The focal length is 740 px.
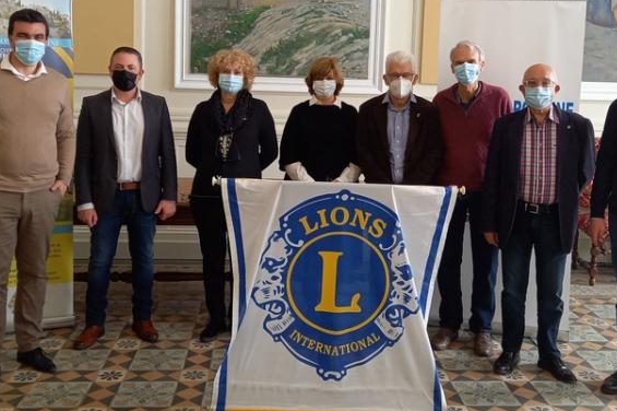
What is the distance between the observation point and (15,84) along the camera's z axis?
11.0ft

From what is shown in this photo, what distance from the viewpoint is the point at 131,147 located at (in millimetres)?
3839

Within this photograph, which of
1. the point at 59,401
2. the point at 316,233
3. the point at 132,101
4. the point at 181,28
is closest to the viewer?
the point at 316,233

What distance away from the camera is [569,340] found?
4.32 meters

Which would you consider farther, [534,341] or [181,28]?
[181,28]

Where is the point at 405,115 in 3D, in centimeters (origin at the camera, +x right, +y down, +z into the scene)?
(50, -47, 381)

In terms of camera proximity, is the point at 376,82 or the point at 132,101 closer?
the point at 132,101

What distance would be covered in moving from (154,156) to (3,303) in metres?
1.03

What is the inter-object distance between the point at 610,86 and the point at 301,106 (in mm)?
3279

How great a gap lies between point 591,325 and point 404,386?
2.24 m

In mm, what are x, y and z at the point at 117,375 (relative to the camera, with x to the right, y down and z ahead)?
(-925, 822, 3603)

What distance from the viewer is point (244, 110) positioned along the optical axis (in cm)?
385

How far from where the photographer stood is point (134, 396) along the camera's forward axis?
337 cm

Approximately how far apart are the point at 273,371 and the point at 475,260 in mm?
1608

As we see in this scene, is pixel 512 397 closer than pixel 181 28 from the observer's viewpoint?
Yes

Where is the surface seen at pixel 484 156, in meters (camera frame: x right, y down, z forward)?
(0.92, -0.25, 3.85)

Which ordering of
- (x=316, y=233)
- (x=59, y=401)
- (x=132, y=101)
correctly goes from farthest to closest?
(x=132, y=101), (x=59, y=401), (x=316, y=233)

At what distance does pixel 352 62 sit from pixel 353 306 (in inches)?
129

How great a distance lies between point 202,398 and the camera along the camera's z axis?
3.36m

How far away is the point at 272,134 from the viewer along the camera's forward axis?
13.1 ft

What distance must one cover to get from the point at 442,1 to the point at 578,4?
74cm

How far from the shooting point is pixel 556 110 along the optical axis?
3.55 metres

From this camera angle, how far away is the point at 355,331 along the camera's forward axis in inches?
111
